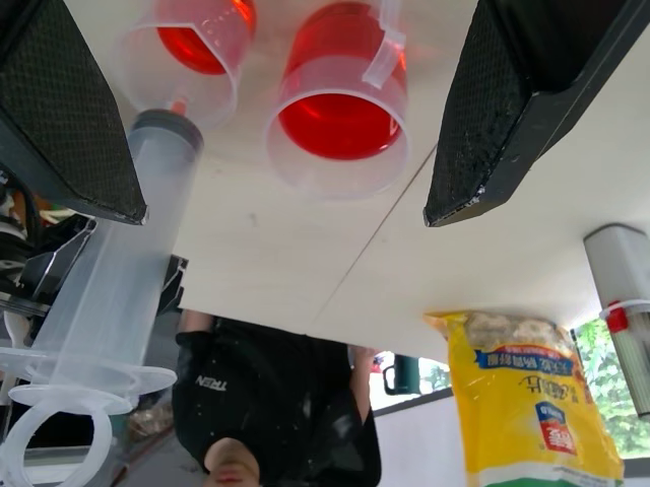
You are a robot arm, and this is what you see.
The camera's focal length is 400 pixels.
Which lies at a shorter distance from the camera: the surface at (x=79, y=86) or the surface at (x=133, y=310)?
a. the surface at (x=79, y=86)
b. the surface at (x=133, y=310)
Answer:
a.
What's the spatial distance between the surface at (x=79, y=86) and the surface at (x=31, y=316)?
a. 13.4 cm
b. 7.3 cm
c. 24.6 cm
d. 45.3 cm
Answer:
a.
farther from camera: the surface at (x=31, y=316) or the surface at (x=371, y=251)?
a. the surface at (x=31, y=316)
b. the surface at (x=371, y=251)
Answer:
b.
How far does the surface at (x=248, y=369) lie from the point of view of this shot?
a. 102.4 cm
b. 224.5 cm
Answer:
a.
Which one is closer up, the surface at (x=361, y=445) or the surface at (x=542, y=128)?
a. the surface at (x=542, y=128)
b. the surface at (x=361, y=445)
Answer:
a.
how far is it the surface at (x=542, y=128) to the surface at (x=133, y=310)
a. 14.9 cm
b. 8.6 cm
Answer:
a.
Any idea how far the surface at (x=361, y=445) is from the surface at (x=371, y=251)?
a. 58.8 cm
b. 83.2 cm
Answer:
b.
